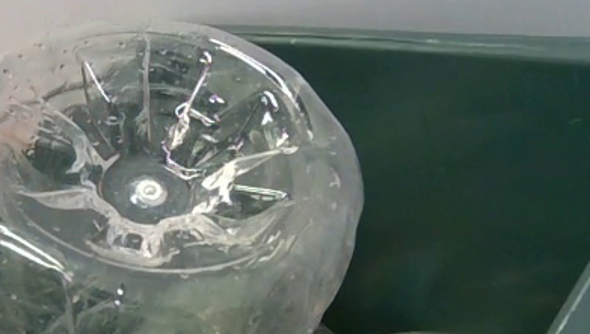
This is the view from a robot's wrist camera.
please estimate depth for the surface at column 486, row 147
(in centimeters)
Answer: 25.6 cm
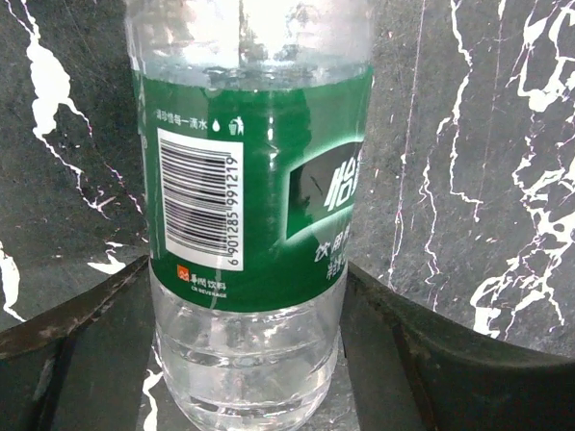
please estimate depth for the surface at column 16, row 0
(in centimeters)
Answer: 10.7 cm
